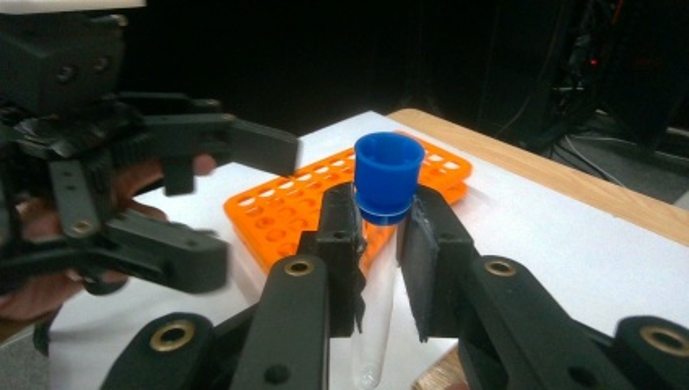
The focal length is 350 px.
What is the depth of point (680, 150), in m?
1.601
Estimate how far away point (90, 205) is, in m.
0.124
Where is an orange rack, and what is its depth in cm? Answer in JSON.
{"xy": [273, 210], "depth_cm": 33.8}
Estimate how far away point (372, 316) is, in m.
0.096
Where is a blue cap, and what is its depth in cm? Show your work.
Position in the image: (389, 151)
Opposite edges: (389, 132), (389, 225)
Size in the image = 225 - 132 = 93 px
Physical size ≈ 2.0 cm
Distance from the camera = focal length * physical size / size in the image = 350 * 2.0 / 93 = 7.5 cm
